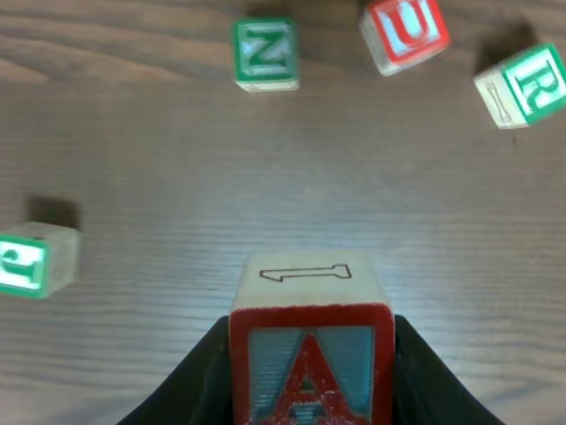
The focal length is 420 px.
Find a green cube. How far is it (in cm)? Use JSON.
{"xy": [265, 45], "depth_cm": 19.5}
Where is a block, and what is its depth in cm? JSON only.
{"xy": [310, 317], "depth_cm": 7.4}
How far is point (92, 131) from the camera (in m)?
0.230
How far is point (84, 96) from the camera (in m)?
0.228
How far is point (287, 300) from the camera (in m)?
0.077
